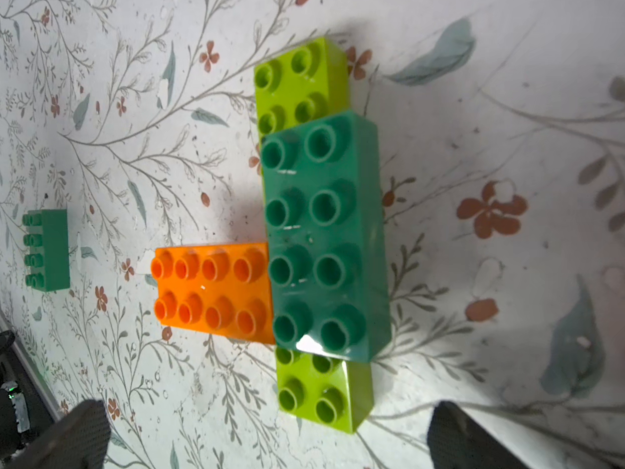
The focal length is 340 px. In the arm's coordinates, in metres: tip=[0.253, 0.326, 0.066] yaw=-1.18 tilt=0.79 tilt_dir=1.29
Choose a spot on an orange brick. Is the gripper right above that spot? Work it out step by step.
Orange brick: pixel (214, 290)
Spot straight below the gripper: (321, 386)
Error right in the image ≈ -0.042 m
Error up in the image ≈ 0.028 m
Image right, in the arm's axes = (cos(yaw), sin(yaw)) = (cos(-1.18), sin(-1.18)) = (0.381, -0.925)
Image up, in the arm's axes = (-sin(yaw), cos(yaw)) = (0.925, 0.381)
Move = error right * image right + error up * image up = -0.042 * (0.381, -0.925) + 0.028 * (0.925, 0.381) = (0.010, 0.050) m
Goal = tip + move = (0.253, 0.326) + (0.010, 0.050) = (0.263, 0.376) m
Length of the move = sqrt(0.010^2 + 0.050^2) = 0.051 m
Lined up (within 0.02 m)? 0.051 >= 0.02, so no
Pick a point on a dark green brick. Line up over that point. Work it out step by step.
Dark green brick: pixel (322, 233)
Spot straight below the gripper: (321, 386)
Error right in the image ≈ 0.007 m
Error up in the image ≈ 0.050 m
Image right, in the arm's axes = (cos(yaw), sin(yaw)) = (cos(-1.18), sin(-1.18)) = (0.381, -0.925)
Image up, in the arm's axes = (-sin(yaw), cos(yaw)) = (0.925, 0.381)
Move = error right * image right + error up * image up = 0.007 * (0.381, -0.925) + 0.050 * (0.925, 0.381) = (0.049, 0.013) m
Goal = tip + move = (0.253, 0.326) + (0.049, 0.013) = (0.302, 0.339) m
Length of the move = sqrt(0.049^2 + 0.013^2) = 0.051 m
Lined up before the move (within 0.02 m)? 0.051 >= 0.02, so no
